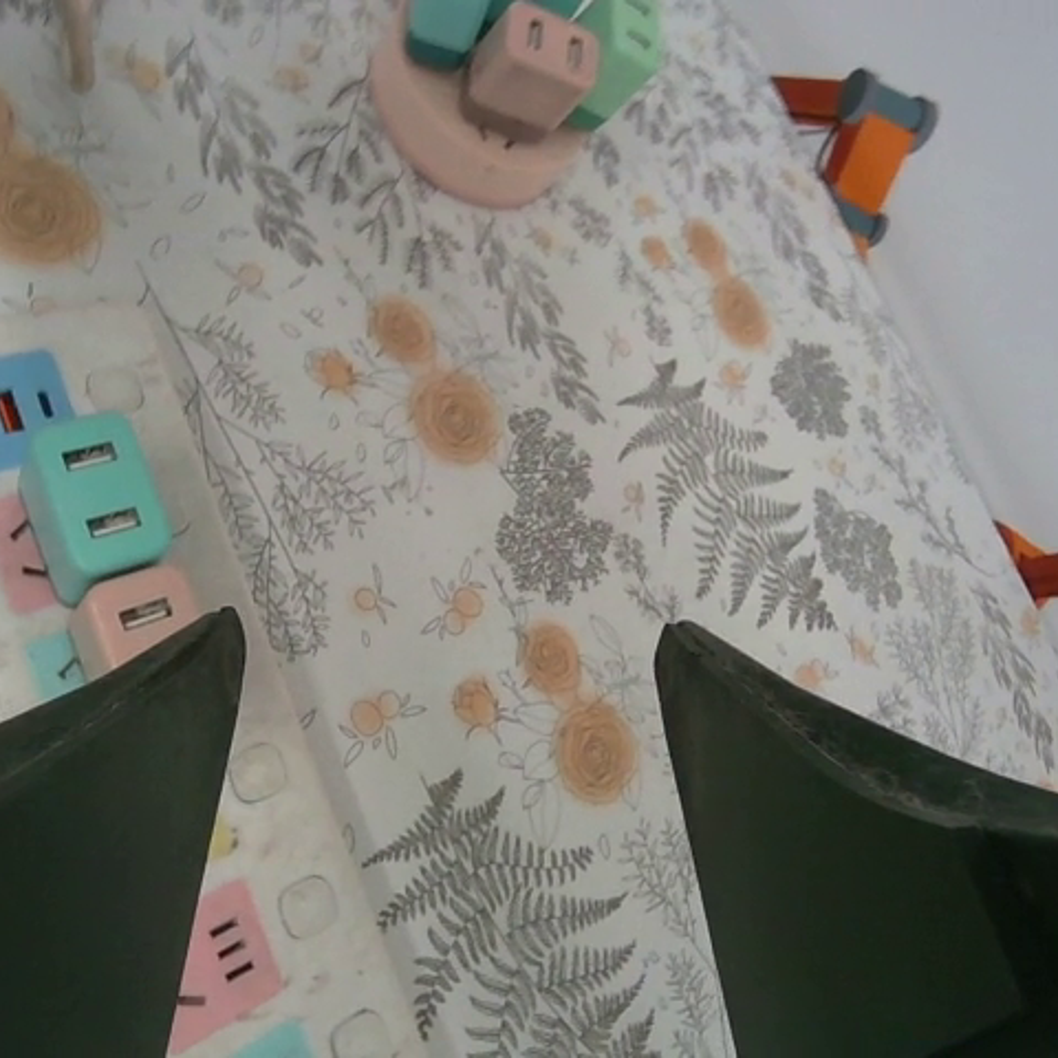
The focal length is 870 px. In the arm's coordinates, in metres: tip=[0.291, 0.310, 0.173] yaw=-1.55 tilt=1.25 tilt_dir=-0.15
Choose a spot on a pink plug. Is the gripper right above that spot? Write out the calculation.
Pink plug: pixel (135, 629)
Spot straight below the gripper: (253, 718)
Offset right in the picture ≈ -0.042 m
Offset up in the picture ≈ 0.015 m
Picture right, in the arm's axes = (cos(yaw), sin(yaw)) = (cos(-1.55), sin(-1.55)) = (0.021, -1.000)
Picture up, in the arm's axes = (-sin(yaw), cos(yaw)) = (1.000, 0.021)
Move = offset right × picture right + offset up × picture up = -0.042 × (0.021, -1.000) + 0.015 × (1.000, 0.021) = (0.014, 0.042) m
Target = tip + move = (0.291, 0.310) + (0.014, 0.042) = (0.305, 0.352) m
Distance to move = √(0.014² + 0.042²) = 0.044 m
Lined up (within 0.02 m)? 0.044 ≥ 0.02, so no
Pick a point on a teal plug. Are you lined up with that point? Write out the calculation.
Teal plug: pixel (91, 508)
Spot straight below the gripper: (253, 718)
Offset right in the picture ≈ -0.056 m
Offset up in the picture ≈ 0.043 m
Picture right, in the arm's axes = (cos(yaw), sin(yaw)) = (cos(-1.55), sin(-1.55)) = (0.021, -1.000)
Picture up, in the arm's axes = (-sin(yaw), cos(yaw)) = (1.000, 0.021)
Move = offset right × picture right + offset up × picture up = -0.056 × (0.021, -1.000) + 0.043 × (1.000, 0.021) = (0.042, 0.057) m
Target = tip + move = (0.291, 0.310) + (0.042, 0.057) = (0.333, 0.367) m
Distance to move = √(0.042² + 0.057²) = 0.071 m
Lined up (within 0.02 m)? 0.071 ≥ 0.02, so no
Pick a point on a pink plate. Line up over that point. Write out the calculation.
Pink plate: pixel (433, 122)
Spot straight below the gripper: (253, 718)
Offset right in the picture ≈ 0.054 m
Offset up in the picture ≈ 0.250 m
Picture right, in the arm's axes = (cos(yaw), sin(yaw)) = (cos(-1.55), sin(-1.55)) = (0.021, -1.000)
Picture up, in the arm's axes = (-sin(yaw), cos(yaw)) = (1.000, 0.021)
Move = offset right × picture right + offset up × picture up = 0.054 × (0.021, -1.000) + 0.250 × (1.000, 0.021) = (0.251, -0.049) m
Target = tip + move = (0.291, 0.310) + (0.251, -0.049) = (0.542, 0.261) m
Distance to move = √(0.251² + (-0.049)²) = 0.256 m
Lined up already (within 0.02 m)? 0.256 ≥ 0.02, so no
